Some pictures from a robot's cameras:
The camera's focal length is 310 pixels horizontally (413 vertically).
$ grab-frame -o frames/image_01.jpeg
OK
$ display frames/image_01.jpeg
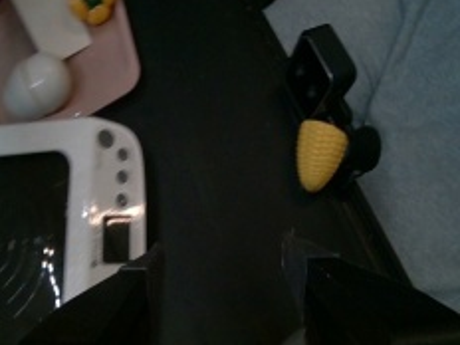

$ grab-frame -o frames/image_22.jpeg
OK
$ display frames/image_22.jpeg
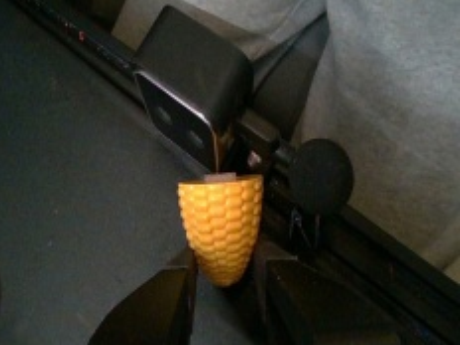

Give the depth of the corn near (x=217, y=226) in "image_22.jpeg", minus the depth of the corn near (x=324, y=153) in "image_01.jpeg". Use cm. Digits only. -12.0
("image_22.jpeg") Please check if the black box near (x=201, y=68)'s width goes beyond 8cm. no
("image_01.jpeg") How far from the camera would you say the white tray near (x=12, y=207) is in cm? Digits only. 23.8
